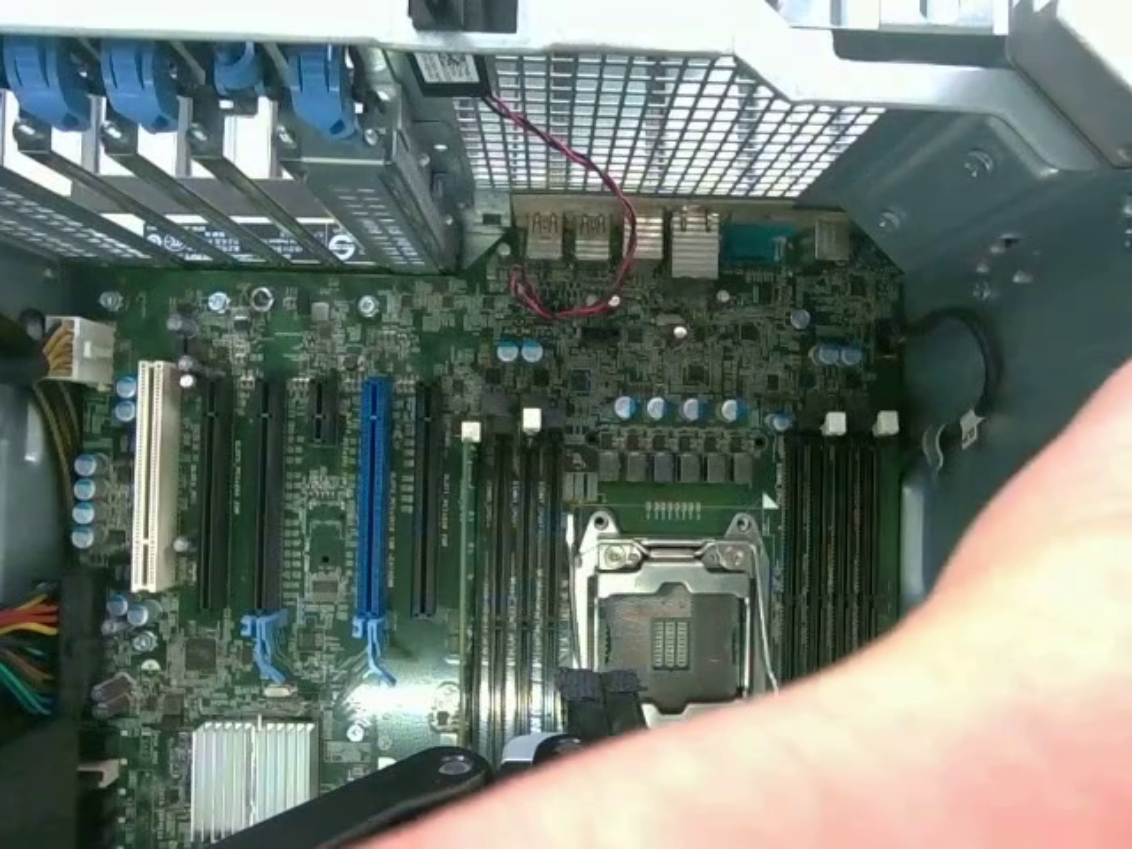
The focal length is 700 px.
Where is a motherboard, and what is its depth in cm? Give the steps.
Pixel: (430, 496)
Opposite edges: (83, 560), (897, 512)
Apparent span = √((897 - 83)² + (560 - 512)²) = 815 px
Physical span ≈ 31.8 cm
Depth = focal length × physical span / apparent span = 700 × 31.8 / 815 = 27.3 cm
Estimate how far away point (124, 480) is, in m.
0.268
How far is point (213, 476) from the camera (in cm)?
26.6
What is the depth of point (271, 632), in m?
0.262
